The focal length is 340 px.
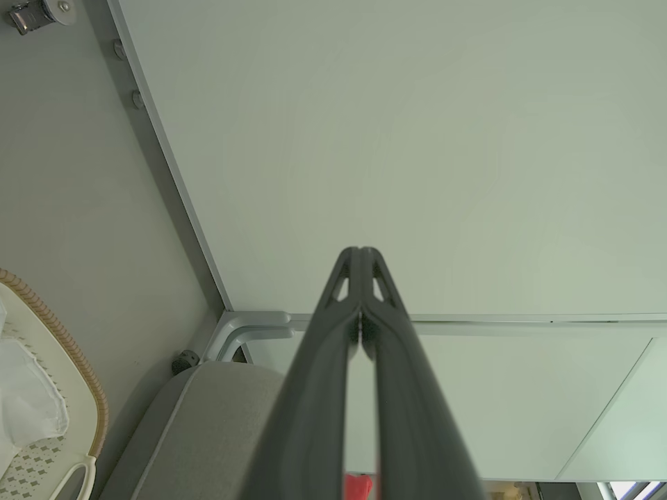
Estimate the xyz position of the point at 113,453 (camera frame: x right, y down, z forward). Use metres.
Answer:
(-0.406, 0.376, 0.634)

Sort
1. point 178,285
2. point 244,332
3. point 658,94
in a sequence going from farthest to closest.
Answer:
point 244,332 > point 178,285 > point 658,94

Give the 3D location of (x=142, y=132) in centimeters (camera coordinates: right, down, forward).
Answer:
(-39.8, -24.5, 70.7)

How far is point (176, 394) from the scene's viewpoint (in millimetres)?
706

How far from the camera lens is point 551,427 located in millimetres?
1076

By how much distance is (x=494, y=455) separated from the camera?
1.23 m

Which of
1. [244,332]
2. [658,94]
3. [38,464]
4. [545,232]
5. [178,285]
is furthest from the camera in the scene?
[244,332]

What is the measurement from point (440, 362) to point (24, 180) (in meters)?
0.97

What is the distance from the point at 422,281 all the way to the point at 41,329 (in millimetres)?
687

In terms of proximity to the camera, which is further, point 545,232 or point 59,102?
point 545,232

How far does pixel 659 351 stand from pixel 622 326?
0.15 meters

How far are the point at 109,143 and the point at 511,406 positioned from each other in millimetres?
1253

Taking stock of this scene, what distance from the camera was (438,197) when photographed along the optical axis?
67.3cm

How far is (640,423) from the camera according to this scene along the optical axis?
1013 millimetres

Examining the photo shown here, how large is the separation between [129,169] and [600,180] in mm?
907

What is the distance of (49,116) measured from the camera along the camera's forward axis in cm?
51.2

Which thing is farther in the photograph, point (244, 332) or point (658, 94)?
point (244, 332)

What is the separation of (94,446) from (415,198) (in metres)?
0.64

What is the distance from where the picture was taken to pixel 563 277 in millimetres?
745

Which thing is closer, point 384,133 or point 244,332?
point 384,133

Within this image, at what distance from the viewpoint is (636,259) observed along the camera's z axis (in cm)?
68.7

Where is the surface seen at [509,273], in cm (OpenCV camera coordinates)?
(40.6, 5.5, 76.2)

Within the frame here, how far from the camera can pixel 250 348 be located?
1012 millimetres
